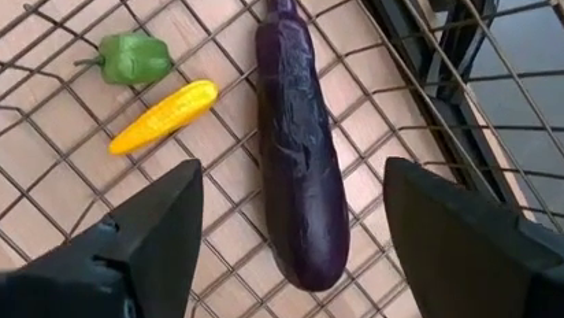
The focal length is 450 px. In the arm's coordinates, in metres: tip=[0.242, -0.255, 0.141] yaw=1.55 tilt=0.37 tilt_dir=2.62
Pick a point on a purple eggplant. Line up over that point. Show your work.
Purple eggplant: pixel (296, 148)
Where the gripper would land: (215, 132)
Gap right in the picture ≈ 0.036 m
Gap up in the picture ≈ -0.005 m
Picture right, in the arm's axes = (cos(yaw), sin(yaw)) = (cos(1.55), sin(1.55)) = (0.021, 1.000)
Picture up, in the arm's axes = (-sin(yaw), cos(yaw)) = (-1.000, 0.021)
Move = gap right × picture right + gap up × picture up = 0.036 × (0.021, 1.000) + (-0.005) × (-1.000, 0.021) = (0.006, 0.036) m
Goal = tip + move = (0.242, -0.255) + (0.006, 0.036) = (0.248, -0.219) m
Distance to move = √(0.006² + 0.036²) = 0.036 m
Lined up already (within 0.02 m)? 0.036 ≥ 0.02, so no
